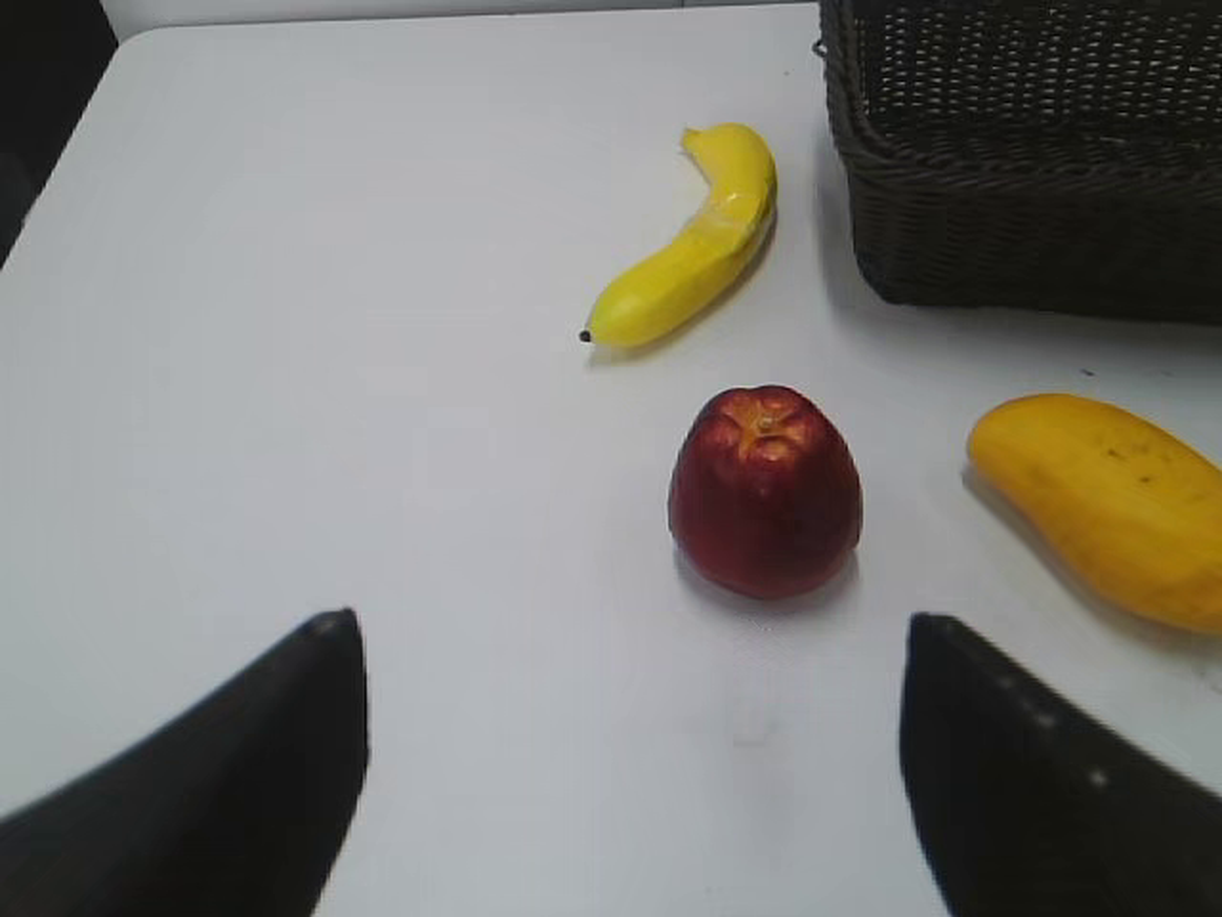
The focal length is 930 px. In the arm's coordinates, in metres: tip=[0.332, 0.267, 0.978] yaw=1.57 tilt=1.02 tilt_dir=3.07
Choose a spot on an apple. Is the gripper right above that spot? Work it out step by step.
Apple: pixel (764, 490)
Where the gripper would land: below the image
Offset right in the image ≈ 0.061 m
Offset up in the image ≈ 0.125 m
Image right, in the arm's axes = (cos(yaw), sin(yaw)) = (cos(1.57), sin(1.57)) = (0.001, 1.000)
Image up, in the arm's axes = (-sin(yaw), cos(yaw)) = (-1.000, 0.001)
Move = offset right * image right + offset up * image up = 0.061 * (0.001, 1.000) + 0.125 * (-1.000, 0.001) = (-0.125, 0.061) m
New position = tip + move = (0.332, 0.267) + (-0.125, 0.061) = (0.207, 0.328) m
Length of the move = sqrt((-0.125)^2 + 0.061^2) = 0.139 m
Lined up (within 0.02 m)? 0.139 >= 0.02, so no
